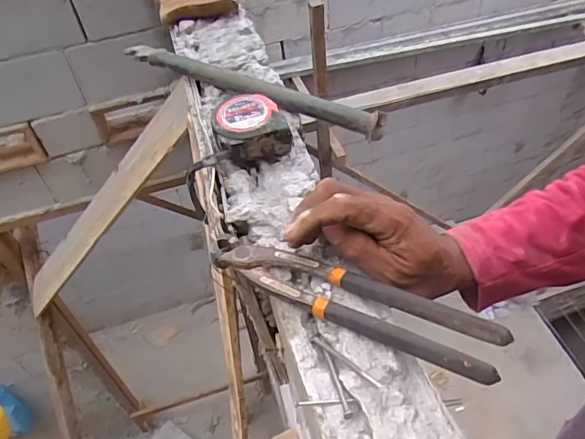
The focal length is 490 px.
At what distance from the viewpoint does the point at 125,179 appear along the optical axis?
63.28 inches

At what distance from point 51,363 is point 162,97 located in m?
1.16

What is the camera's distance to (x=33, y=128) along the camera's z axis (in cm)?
160.4

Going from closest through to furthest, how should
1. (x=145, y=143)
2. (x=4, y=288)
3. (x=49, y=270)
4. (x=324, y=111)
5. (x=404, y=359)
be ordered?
(x=404, y=359) → (x=324, y=111) → (x=145, y=143) → (x=49, y=270) → (x=4, y=288)

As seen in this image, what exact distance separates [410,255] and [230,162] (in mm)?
200

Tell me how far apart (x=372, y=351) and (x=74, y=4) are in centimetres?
146.1

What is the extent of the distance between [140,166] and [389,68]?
67.01 inches

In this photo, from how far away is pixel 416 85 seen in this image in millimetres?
2393

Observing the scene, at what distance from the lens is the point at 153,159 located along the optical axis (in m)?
1.49

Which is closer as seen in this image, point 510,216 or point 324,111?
point 510,216

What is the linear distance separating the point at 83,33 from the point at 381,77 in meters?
1.68

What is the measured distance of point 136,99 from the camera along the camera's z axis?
1633 millimetres

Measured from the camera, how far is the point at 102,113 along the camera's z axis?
5.399ft

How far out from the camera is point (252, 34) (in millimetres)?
626

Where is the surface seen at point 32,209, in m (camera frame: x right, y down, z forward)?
(-0.951, -0.038, 1.799)

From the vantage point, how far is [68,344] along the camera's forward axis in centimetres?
241.3

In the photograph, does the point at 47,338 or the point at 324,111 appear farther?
the point at 47,338

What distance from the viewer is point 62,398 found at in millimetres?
2027

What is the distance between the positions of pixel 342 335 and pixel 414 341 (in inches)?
2.01

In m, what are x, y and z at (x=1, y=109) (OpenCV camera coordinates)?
(-0.907, -0.343, 1.529)

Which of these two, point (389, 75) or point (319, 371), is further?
point (389, 75)

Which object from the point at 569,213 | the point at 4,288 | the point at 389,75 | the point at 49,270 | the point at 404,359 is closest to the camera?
the point at 404,359

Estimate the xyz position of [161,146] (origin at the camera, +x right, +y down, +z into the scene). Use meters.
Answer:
(-0.394, -0.220, 1.477)
